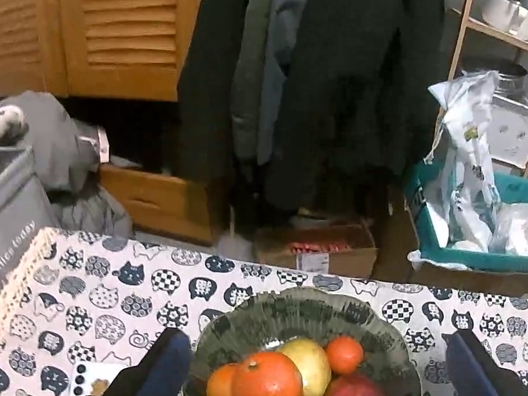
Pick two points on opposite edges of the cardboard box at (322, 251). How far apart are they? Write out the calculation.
True span ~ 29.8 cm
Opposite edges: (255, 251), (376, 251)
Span in pixels = 376 - 255 = 121 px
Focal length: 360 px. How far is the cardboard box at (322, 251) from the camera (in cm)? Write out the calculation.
Distance = focal length * true span / span in pixels = 360 * 29.8 / 121 = 88.7 cm
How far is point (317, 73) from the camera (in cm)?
50.5
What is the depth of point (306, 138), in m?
0.579
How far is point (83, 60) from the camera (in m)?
0.613
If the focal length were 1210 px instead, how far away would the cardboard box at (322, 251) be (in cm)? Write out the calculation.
Distance = focal length * true span / span in pixels = 1210 * 29.8 / 121 = 298.0 cm
